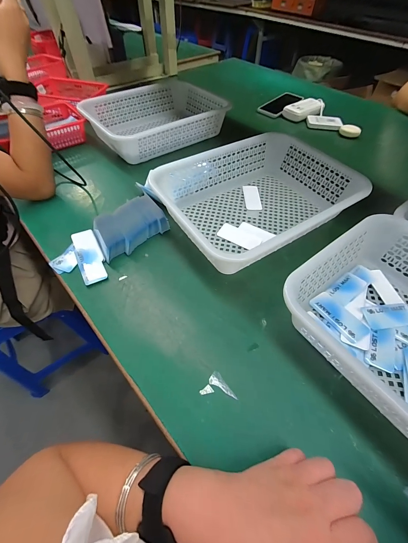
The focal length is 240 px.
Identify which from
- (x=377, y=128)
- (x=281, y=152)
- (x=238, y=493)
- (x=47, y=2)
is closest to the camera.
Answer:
(x=238, y=493)

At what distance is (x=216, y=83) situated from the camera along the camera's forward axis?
116.0 cm

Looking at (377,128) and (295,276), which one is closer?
(295,276)

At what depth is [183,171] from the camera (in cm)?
48.3

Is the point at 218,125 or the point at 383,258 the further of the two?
the point at 218,125

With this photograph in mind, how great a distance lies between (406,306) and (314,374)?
0.200 metres

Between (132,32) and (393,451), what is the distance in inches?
61.67

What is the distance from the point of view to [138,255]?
1.420ft

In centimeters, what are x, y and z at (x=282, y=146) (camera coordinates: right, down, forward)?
(18.3, -29.3, 56.4)

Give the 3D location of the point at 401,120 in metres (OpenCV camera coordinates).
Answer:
(0.758, -0.582, 0.926)

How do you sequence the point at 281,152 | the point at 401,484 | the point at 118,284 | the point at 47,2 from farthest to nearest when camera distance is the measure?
1. the point at 47,2
2. the point at 281,152
3. the point at 118,284
4. the point at 401,484

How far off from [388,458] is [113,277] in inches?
16.90

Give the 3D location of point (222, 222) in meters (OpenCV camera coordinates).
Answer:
(0.037, -0.098, 0.486)

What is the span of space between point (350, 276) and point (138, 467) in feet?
1.315

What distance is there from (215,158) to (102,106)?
420mm

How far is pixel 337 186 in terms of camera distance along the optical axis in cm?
50.3

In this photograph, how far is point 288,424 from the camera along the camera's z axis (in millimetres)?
283

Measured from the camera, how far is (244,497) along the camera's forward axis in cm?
19.7

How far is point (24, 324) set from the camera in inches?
25.67

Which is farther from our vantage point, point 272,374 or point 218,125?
point 218,125

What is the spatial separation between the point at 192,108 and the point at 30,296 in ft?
2.457

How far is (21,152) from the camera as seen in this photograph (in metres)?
0.454

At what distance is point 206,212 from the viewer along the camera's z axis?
0.508m
